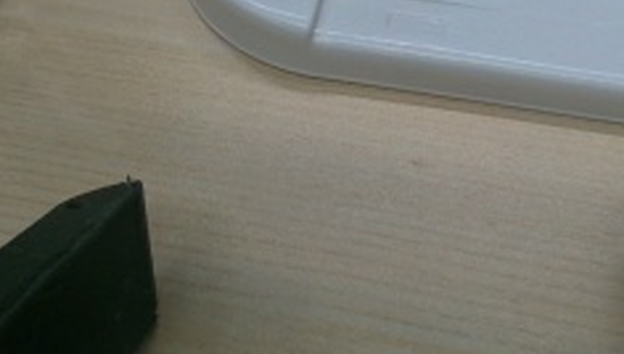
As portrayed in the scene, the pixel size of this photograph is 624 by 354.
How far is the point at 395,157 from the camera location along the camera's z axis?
0.363 ft

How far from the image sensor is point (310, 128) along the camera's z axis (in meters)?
0.115

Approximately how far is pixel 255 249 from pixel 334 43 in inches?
1.65

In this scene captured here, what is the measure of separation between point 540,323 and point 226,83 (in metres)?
0.077

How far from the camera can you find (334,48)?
0.365 ft

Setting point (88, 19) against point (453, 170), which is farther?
point (88, 19)

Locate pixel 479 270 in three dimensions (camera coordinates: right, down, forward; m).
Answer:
(0.030, 0.016, 0.099)

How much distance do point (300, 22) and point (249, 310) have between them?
2.14 inches

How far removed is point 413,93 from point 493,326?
0.049m

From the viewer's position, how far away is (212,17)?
0.122 m

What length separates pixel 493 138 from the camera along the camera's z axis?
0.363ft

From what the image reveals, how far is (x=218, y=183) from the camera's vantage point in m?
0.111

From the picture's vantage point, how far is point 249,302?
0.329 feet

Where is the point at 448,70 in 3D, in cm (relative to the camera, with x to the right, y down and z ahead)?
(2.6, -2.1, 10.8)

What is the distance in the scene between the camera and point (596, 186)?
4.10 inches

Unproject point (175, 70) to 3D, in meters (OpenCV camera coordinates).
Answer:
(-0.028, -0.023, 0.124)

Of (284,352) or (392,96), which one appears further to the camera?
(392,96)

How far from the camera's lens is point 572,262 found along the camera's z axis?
98 mm

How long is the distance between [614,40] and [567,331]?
56 millimetres
